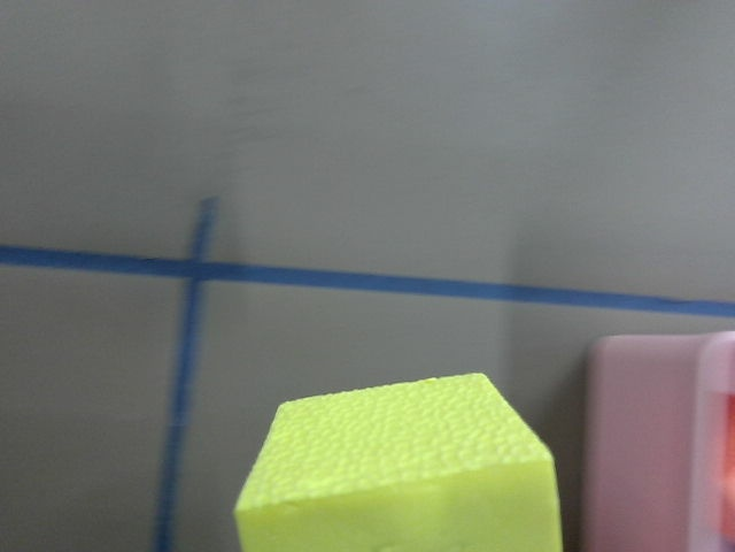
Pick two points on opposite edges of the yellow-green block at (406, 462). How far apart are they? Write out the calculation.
Real span ≈ 5.9 cm
Edge pixels: (256, 462), (552, 462)
Span in pixels = 552 - 256 = 296 px
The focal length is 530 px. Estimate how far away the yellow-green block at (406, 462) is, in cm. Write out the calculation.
Distance = focal length * real span / span in pixels = 530 * 5.9 / 296 = 10.6 cm
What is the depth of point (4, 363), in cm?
30.2
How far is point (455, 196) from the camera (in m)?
0.349
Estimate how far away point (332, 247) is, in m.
0.333
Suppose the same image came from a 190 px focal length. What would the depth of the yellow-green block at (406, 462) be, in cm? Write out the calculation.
Distance = focal length * real span / span in pixels = 190 * 5.9 / 296 = 3.8 cm
